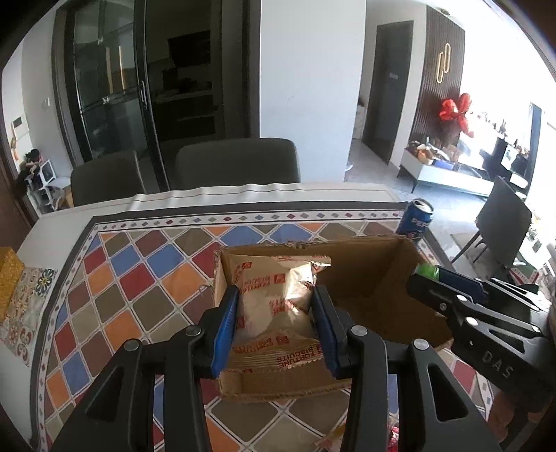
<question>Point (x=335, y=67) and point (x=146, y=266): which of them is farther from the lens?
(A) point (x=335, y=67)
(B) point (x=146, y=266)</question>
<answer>A</answer>
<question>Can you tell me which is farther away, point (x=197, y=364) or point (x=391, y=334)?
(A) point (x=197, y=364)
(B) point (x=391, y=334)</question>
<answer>B</answer>
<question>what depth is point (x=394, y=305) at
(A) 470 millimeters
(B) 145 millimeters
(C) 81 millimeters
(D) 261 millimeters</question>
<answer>D</answer>
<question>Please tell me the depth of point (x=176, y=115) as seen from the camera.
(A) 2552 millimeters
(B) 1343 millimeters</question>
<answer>A</answer>
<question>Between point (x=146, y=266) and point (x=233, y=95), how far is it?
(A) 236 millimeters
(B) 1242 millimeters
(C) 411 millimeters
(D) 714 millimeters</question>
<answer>B</answer>
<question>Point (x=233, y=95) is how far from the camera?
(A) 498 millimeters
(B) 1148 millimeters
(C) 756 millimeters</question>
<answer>B</answer>
